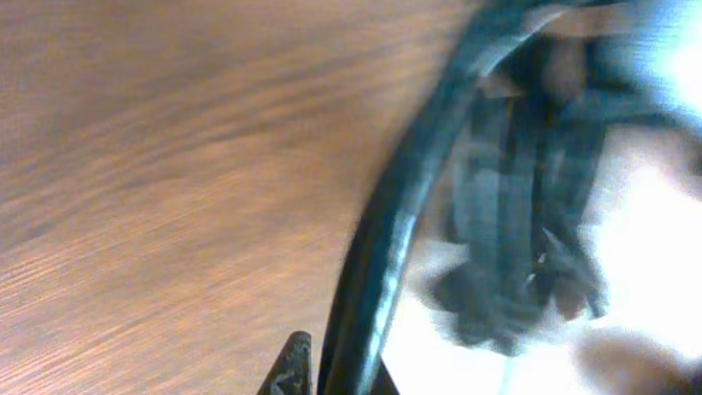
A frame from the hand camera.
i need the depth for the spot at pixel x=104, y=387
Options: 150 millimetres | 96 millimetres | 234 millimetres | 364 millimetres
234 millimetres
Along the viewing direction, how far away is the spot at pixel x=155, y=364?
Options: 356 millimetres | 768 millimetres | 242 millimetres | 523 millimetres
242 millimetres
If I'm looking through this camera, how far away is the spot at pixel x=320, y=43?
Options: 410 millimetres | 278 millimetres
278 millimetres
